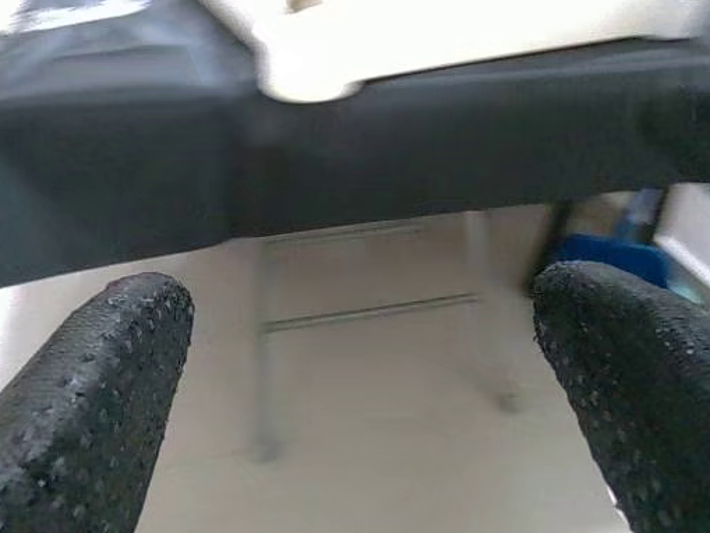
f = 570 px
Q1. how far past the spot at pixel (547, 334) is the spot at pixel (49, 144), depth-wise
Give it in mm. Reply in plain English.
A1. Looks like 269 mm.

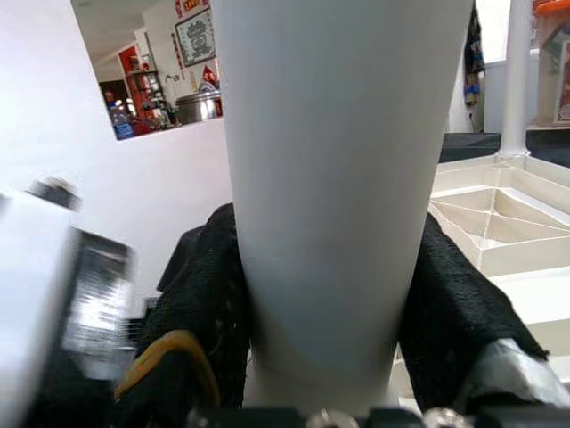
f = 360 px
Q2. how far past the spot at pixel (365, 32) is the spot at pixel (299, 371), depth-wise
Give it in mm. Reply in plain English.
A2. Looks like 22 mm.

